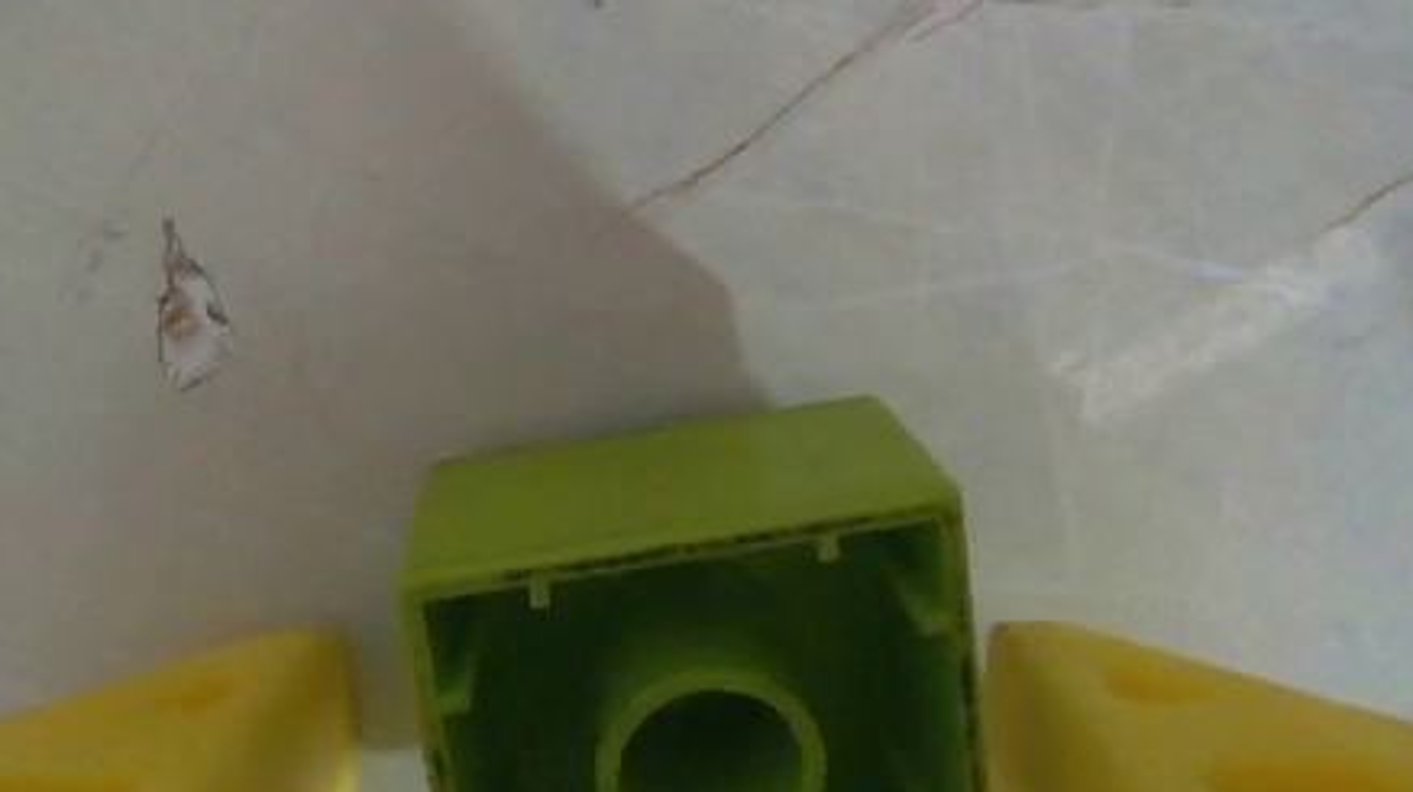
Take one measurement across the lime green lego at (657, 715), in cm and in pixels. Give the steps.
Physical size: about 3.2 cm
Edge pixels: (426, 739), (970, 685)
Size in the image = sqrt((970 - 426)^2 + (739 - 685)^2) = 547 px
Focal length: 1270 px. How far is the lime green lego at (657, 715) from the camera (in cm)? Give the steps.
Depth = focal length * physical size / size in the image = 1270 * 3.2 / 547 = 7.4 cm
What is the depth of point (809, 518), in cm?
7.2
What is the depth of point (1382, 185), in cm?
9.4
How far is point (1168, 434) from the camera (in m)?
0.10
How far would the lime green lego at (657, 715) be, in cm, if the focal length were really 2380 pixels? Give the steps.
Depth = focal length * physical size / size in the image = 2380 * 3.2 / 547 = 13.9 cm
